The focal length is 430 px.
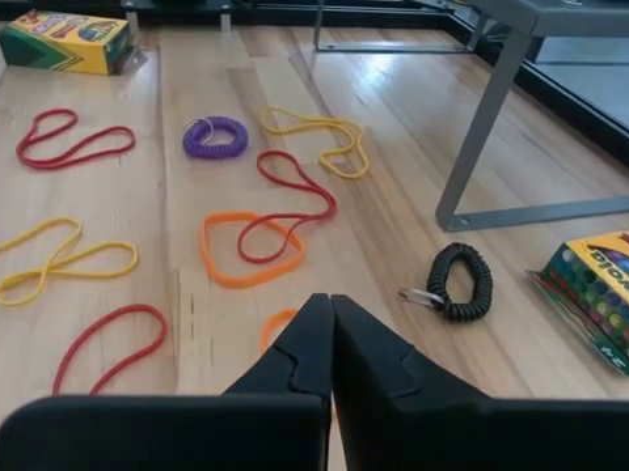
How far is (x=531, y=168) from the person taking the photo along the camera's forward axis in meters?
0.36

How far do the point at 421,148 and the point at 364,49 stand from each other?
0.21 metres

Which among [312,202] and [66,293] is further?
[312,202]

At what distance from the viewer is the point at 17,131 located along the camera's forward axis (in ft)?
1.01

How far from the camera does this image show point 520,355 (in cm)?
21.9

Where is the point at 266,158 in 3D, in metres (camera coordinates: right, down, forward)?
(-0.037, -0.058, 0.321)

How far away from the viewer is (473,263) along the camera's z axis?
0.833ft

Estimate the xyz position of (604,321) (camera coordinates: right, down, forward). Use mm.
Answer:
(155, 46, 232)

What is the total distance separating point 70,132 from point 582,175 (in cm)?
41.2

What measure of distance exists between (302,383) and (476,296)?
198 millimetres

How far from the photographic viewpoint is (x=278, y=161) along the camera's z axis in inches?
12.59

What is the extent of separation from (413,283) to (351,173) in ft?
0.35

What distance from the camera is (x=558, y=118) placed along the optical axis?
0.44 metres

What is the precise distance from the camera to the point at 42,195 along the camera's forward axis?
260 mm

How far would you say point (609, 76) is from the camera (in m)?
3.10

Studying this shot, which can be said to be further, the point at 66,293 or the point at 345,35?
the point at 345,35

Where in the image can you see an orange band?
(249,249)

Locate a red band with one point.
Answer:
(333, 207)

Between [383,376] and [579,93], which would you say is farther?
[579,93]
